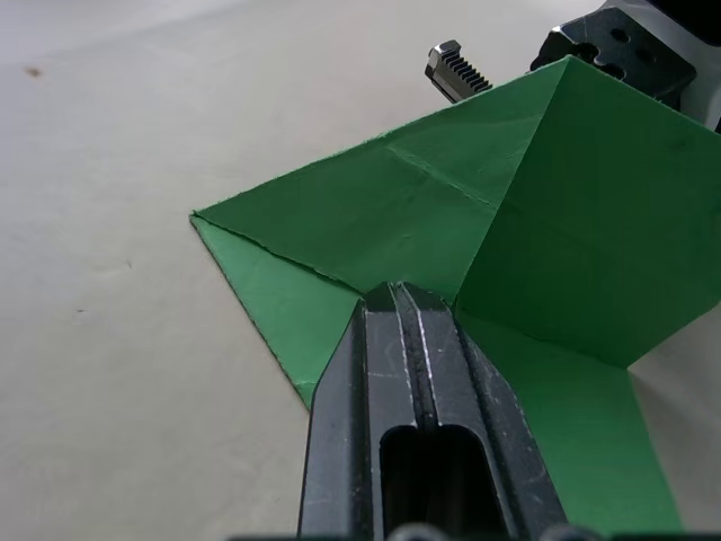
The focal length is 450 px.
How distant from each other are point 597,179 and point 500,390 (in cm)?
6.1

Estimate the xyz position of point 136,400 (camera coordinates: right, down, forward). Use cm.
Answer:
(-4.7, 2.7, 9.2)

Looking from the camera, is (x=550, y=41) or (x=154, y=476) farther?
(x=550, y=41)

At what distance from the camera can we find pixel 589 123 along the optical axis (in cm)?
9.4

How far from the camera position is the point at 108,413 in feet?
0.292

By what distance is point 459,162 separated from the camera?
0.104 metres

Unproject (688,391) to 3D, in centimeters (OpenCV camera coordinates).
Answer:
(11.4, 4.3, 15.2)

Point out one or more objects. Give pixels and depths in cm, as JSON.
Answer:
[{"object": "paper", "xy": [452, 225], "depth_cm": 10.9}]

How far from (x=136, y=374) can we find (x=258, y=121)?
9.6cm

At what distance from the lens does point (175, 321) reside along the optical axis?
10.3 centimetres

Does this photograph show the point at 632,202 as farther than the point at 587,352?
No

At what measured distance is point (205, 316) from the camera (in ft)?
0.344

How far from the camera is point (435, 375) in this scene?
2.49 inches

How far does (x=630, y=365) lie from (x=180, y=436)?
141mm

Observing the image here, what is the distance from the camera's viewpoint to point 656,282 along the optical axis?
0.368 feet

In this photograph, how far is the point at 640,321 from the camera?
0.122 meters

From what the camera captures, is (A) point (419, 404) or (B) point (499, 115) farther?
(B) point (499, 115)

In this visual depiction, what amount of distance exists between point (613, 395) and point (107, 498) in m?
0.132
